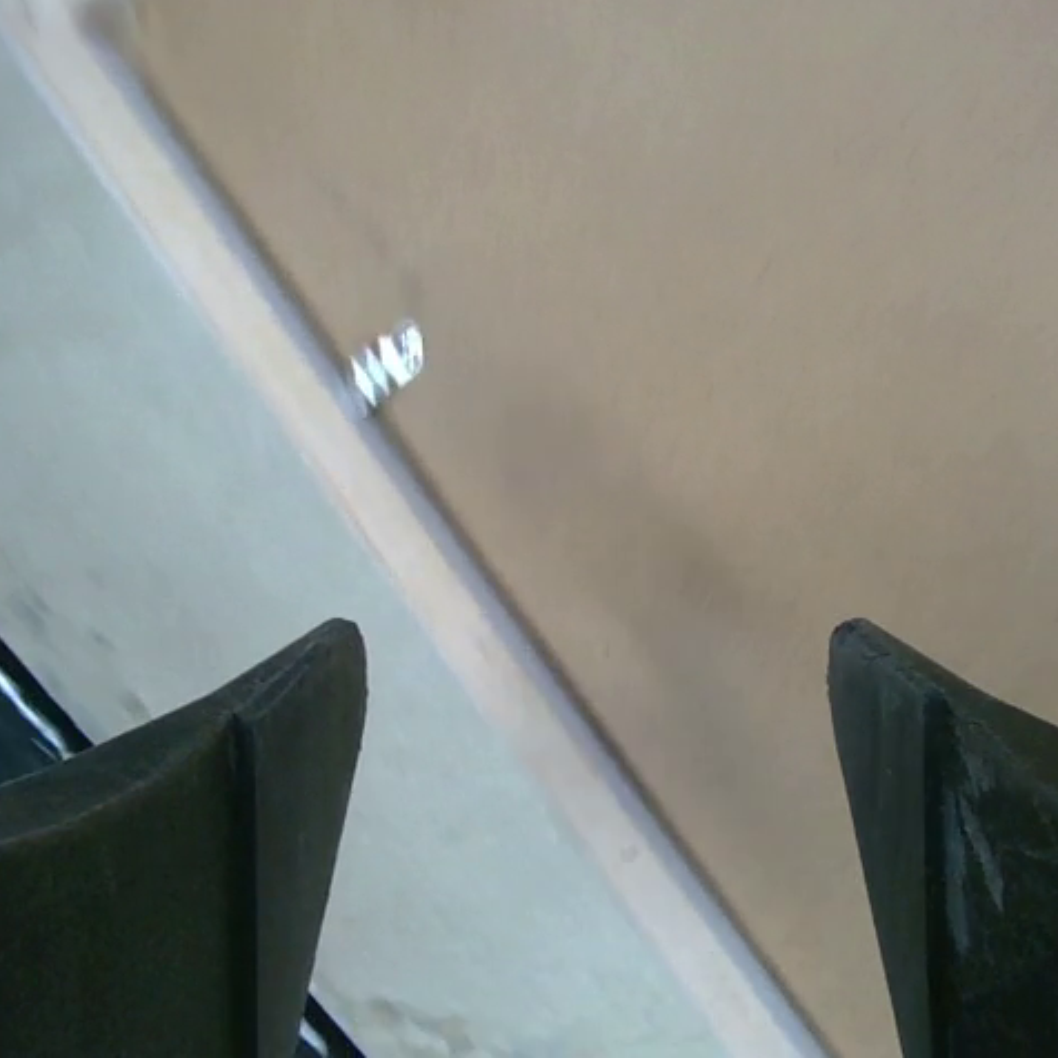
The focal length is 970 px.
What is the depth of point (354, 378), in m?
0.204
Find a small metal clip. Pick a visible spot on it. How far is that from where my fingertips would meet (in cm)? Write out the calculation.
Where the fingertips would meet: at (596, 639), depth: about 15.0 cm
Small metal clip: at (390, 363), depth: about 20.3 cm
Ahead = object depth - fingertip depth = 20.3 - 15.0 = 5.3 cm
Right of the fingertips: about -4.4 cm
Down from the fingertips: about -5.3 cm
Straight-line distance = sqrt(ahead^2 + right^2 + down^2) = sqrt(5.3^2 + (-4.4)^2 + (-5.3)^2) = 8.7 cm
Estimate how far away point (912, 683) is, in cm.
11.2
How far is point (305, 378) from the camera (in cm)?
20.3
